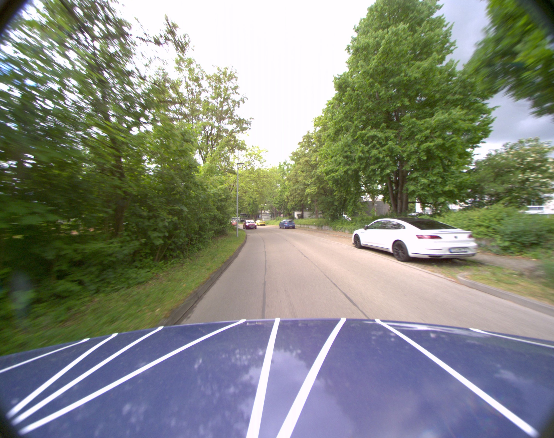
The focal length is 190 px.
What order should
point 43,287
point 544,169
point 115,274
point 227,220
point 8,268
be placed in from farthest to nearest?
point 227,220, point 544,169, point 115,274, point 43,287, point 8,268

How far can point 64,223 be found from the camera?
9.92 ft

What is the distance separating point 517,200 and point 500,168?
2.23 metres

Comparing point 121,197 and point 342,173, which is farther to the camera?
point 342,173

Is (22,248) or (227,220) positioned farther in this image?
(227,220)

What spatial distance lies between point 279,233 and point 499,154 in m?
16.9

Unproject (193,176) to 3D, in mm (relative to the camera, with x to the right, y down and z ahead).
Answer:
(-2362, -1236, 5419)

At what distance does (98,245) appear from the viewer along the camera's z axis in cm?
370

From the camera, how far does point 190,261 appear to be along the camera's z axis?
722 centimetres

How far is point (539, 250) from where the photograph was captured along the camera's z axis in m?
5.90

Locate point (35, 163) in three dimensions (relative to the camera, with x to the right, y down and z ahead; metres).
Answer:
(-2.78, -0.65, 2.23)

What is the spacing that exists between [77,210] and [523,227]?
11.6 metres

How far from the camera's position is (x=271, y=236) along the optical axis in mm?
18363

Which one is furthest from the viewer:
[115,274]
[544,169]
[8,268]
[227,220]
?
[227,220]

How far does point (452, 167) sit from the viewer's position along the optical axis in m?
10.1

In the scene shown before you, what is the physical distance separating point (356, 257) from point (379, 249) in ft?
3.10

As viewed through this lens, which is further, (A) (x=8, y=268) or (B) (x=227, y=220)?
(B) (x=227, y=220)

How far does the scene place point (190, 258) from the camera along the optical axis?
302 inches

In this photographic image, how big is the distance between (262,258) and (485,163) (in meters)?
11.7

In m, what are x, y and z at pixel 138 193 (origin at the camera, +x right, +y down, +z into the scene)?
(-3.29, -0.66, 4.60)

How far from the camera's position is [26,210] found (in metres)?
2.57

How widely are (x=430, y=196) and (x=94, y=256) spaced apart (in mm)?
12868

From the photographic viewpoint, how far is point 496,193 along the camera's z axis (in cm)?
857
